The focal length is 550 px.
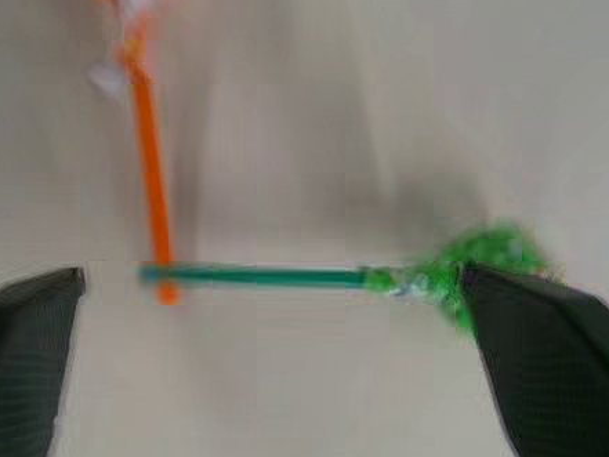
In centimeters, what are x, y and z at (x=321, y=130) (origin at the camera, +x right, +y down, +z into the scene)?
(0.4, -2.3, 13.1)

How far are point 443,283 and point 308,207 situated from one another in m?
0.035

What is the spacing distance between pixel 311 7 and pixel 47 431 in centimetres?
10.6

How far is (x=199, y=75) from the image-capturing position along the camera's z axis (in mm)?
125

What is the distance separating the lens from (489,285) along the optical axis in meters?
0.095

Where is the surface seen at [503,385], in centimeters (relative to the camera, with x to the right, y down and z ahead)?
(3.2, 2.5, 9.0)

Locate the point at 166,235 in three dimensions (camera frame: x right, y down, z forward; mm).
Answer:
(-32, 2, 124)

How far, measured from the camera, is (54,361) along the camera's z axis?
0.082 m

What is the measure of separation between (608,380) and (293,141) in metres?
0.084

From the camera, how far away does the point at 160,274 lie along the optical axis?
12.3cm

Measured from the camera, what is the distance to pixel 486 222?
136 millimetres

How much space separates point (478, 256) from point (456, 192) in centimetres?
1.7

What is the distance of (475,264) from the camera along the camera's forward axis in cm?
10.2

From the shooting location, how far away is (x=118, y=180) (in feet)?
0.399

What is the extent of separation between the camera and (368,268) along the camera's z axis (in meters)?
0.128

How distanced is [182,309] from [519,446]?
0.073m

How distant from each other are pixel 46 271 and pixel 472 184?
10.2cm

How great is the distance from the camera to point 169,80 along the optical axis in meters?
0.123
